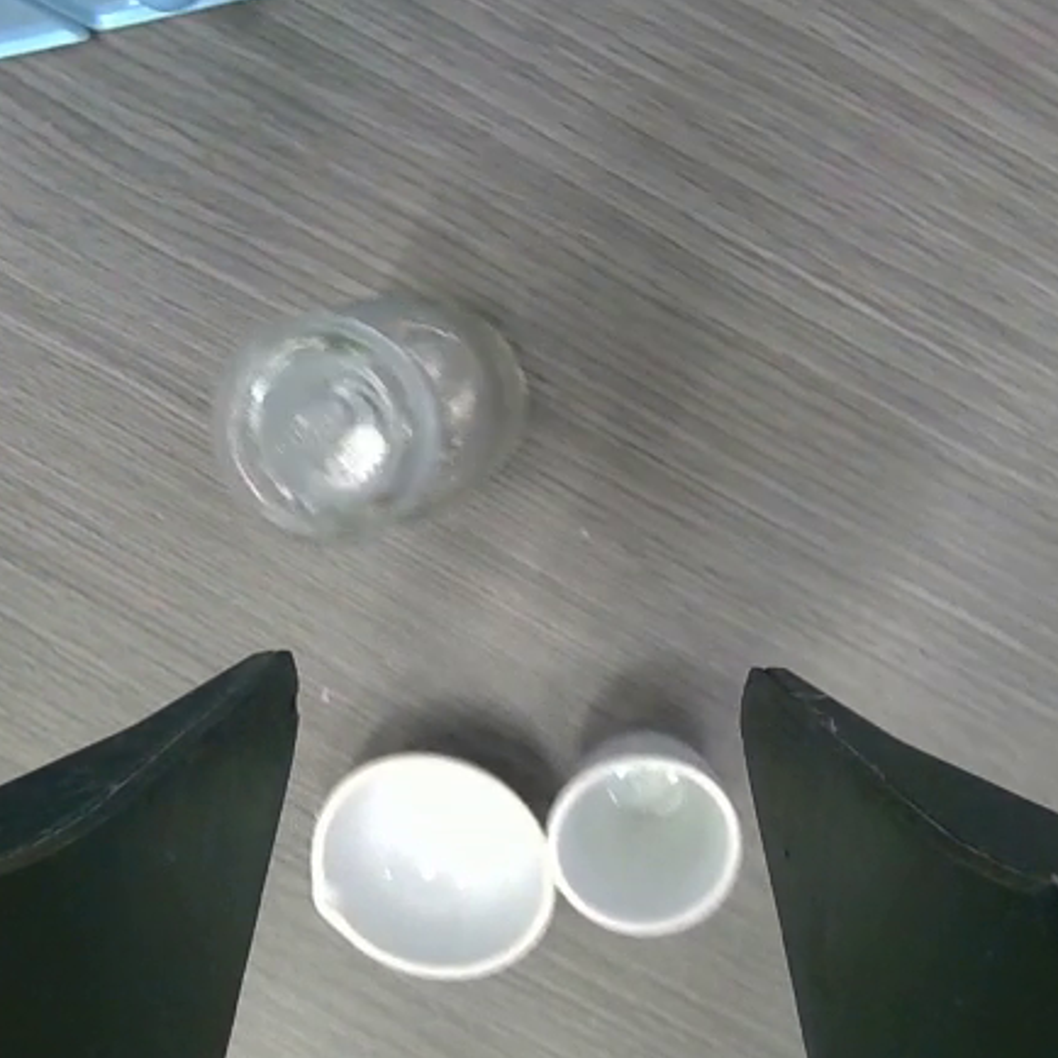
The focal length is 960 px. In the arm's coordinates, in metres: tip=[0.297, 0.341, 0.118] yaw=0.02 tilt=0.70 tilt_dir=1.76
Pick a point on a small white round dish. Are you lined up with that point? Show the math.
Small white round dish: pixel (427, 852)
Going straight down, the gripper lands at: (575, 566)
Error right in the picture ≈ -0.038 m
Error up in the picture ≈ -0.077 m
Picture right, in the arm's axes = (cos(yaw), sin(yaw)) = (cos(0.02), sin(0.02)) = (1.000, 0.020)
Picture up, in the arm's axes = (-sin(yaw), cos(yaw)) = (-0.020, 1.000)
Move = error right * picture right + error up * picture up = -0.038 * (1.000, 0.020) + (-0.077) * (-0.020, 1.000) = (-0.036, -0.078) m
Goal = tip + move = (0.297, 0.341) + (-0.036, -0.078) = (0.261, 0.263) m
Length of the move = sqrt((-0.036)^2 + (-0.078)^2) = 0.086 m
Lined up (within 0.02 m)? 0.086 >= 0.02, so no
